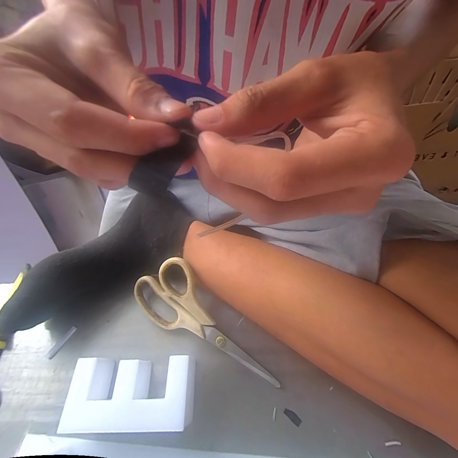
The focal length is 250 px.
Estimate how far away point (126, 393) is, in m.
0.221
